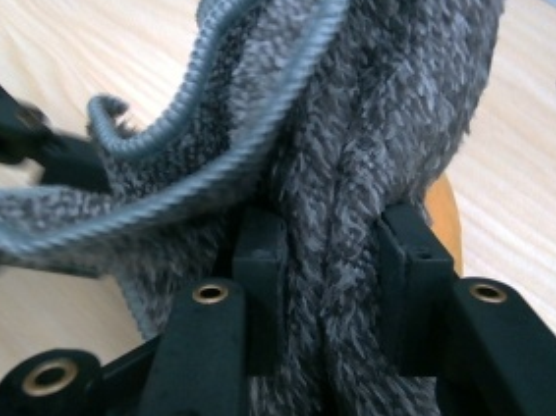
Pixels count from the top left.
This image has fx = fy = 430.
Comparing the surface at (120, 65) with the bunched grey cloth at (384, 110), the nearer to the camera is the bunched grey cloth at (384, 110).
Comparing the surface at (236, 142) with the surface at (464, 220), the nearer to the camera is the surface at (236, 142).
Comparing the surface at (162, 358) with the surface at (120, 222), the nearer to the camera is the surface at (162, 358).
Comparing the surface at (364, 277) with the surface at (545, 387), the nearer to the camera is the surface at (545, 387).
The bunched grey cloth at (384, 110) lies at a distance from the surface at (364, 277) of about 3.4 cm.
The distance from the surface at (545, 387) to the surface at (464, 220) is 21.2 cm.
